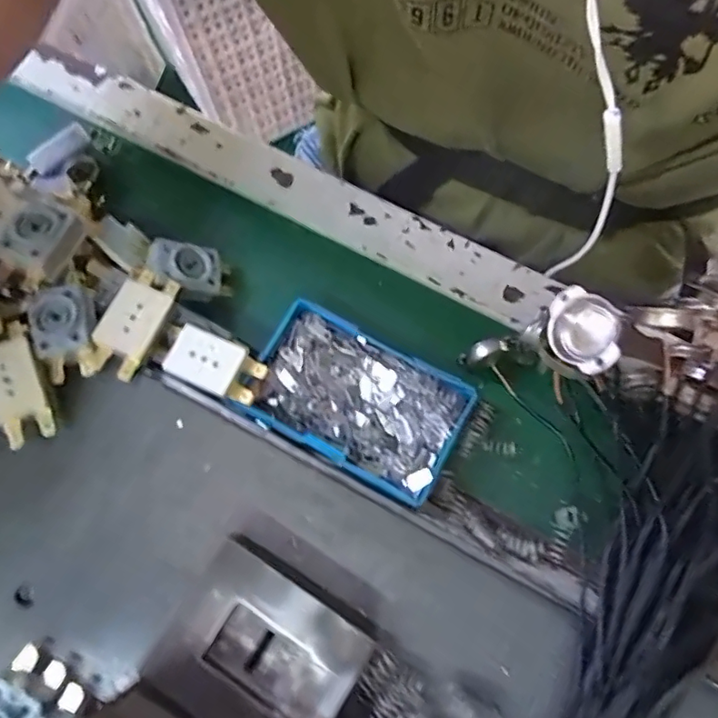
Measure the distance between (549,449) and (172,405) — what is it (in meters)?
0.207

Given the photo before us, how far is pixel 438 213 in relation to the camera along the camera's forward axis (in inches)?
14.07

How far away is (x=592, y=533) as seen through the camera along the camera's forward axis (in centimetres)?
27.9

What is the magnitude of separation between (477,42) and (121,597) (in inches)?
12.35

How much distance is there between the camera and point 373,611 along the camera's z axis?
0.259 metres

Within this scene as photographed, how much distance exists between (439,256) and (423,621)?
0.673ft

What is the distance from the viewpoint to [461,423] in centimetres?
28.8

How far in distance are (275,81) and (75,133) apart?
807 millimetres

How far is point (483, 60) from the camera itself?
26.2 centimetres

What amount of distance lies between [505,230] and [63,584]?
12.46 inches

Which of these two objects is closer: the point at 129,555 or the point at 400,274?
the point at 129,555

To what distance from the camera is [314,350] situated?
1.024 feet

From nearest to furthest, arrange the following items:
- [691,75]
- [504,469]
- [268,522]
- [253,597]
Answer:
[691,75] → [253,597] → [268,522] → [504,469]

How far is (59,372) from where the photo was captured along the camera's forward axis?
0.287 metres

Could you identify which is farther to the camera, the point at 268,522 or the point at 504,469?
the point at 504,469

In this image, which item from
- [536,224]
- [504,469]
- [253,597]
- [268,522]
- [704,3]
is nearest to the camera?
[704,3]

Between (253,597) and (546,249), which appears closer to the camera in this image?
(253,597)

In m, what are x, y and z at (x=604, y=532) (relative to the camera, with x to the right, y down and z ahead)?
(0.125, 0.088, 0.275)

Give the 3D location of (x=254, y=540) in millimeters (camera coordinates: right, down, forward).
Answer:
(-51, 88, 269)

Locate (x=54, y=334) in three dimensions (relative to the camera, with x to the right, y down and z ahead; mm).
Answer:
(-153, -13, 283)

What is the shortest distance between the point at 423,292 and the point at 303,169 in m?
0.115

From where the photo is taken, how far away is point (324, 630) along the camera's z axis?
23.5cm

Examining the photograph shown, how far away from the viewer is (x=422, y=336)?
33.1 centimetres
